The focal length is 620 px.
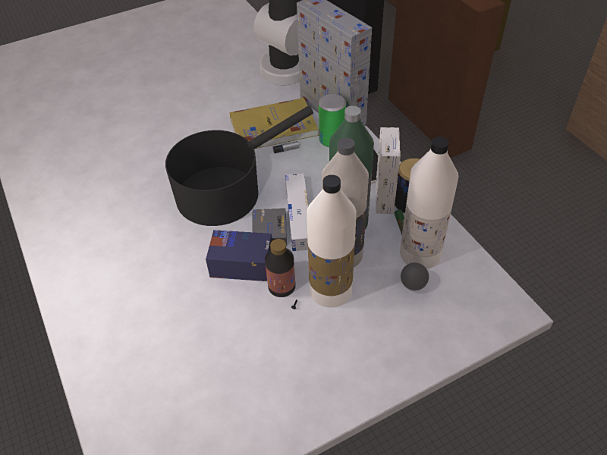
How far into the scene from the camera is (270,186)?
4.880ft

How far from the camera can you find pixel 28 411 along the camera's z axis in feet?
6.985

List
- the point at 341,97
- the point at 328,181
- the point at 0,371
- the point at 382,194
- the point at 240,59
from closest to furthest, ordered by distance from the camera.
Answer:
1. the point at 328,181
2. the point at 382,194
3. the point at 341,97
4. the point at 240,59
5. the point at 0,371

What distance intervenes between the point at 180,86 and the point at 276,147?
0.401m

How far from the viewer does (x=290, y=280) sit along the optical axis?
1.245 meters

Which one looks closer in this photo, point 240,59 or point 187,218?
point 187,218

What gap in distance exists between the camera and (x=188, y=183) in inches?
58.90

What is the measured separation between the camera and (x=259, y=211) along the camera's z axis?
139.5 cm

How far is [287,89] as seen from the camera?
5.711 feet

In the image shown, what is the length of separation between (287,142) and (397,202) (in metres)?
0.351

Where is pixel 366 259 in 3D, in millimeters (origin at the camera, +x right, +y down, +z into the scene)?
(133, 69, 1332)

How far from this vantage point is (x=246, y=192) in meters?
1.383

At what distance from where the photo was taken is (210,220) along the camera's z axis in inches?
54.82

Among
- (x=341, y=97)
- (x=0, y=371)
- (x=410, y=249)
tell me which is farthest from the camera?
(x=0, y=371)

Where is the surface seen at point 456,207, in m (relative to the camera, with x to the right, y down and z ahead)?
(0.661, -0.087, 2.703)

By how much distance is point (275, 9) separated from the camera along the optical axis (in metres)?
1.625

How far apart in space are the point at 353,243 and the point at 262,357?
278mm

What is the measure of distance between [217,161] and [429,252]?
0.569 metres

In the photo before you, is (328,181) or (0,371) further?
(0,371)

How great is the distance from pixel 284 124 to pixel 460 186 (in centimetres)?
154.2

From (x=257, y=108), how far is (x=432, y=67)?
4.445 ft

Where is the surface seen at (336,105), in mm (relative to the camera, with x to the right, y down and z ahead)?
(79, -292, 1490)

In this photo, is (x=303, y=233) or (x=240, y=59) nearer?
(x=303, y=233)
